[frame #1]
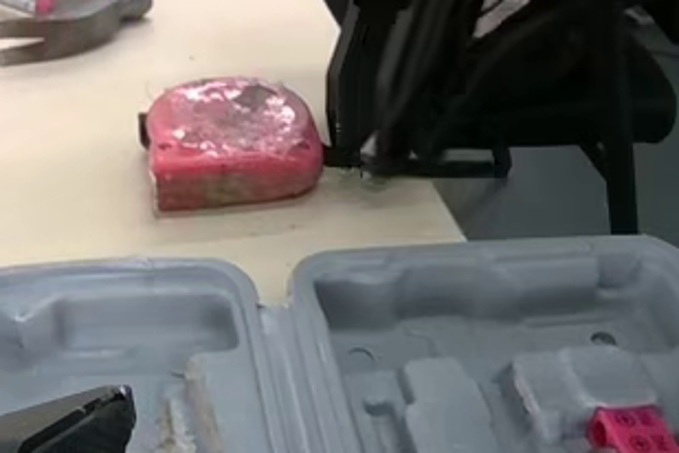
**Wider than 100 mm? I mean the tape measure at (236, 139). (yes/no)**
No.

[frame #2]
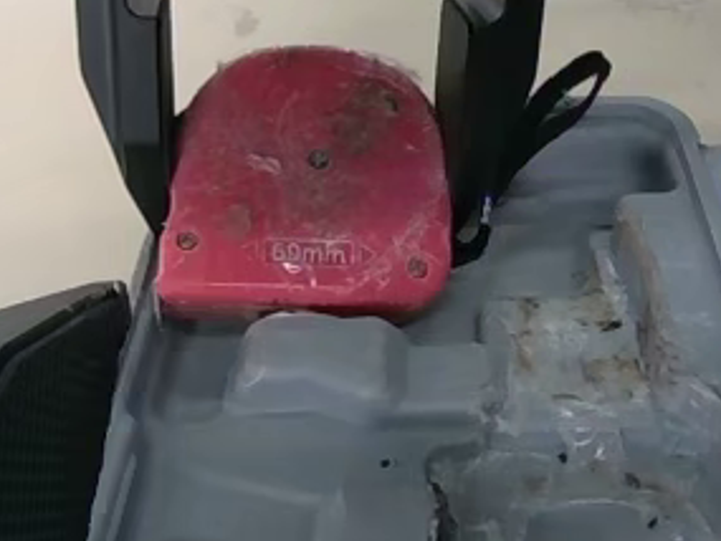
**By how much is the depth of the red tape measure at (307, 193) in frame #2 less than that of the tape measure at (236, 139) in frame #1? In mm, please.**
93

